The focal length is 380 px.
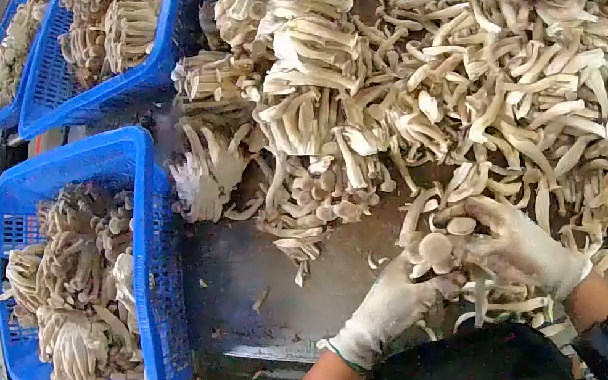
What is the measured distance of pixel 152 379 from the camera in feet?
1.508

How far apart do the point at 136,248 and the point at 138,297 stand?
6.7 cm

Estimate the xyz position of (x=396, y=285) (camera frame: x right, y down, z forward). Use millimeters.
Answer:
(92, 97, 367)

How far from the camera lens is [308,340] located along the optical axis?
56.5cm

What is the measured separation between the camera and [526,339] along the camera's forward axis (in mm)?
410

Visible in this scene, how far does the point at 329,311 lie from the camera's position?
559 millimetres

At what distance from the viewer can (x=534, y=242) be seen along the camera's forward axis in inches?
11.55

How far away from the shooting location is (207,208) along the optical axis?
60.7cm

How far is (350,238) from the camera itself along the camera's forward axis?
0.565 m

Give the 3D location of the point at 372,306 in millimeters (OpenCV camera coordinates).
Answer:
(67, 117, 364)

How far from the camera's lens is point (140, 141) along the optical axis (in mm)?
521

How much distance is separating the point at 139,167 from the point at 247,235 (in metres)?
0.210

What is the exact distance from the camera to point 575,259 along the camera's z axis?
10.86 inches

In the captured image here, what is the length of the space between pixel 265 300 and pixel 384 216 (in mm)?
237

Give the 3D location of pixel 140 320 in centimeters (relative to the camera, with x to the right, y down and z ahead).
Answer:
(-23.6, 17.0, 47.2)

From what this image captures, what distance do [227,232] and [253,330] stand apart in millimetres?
169
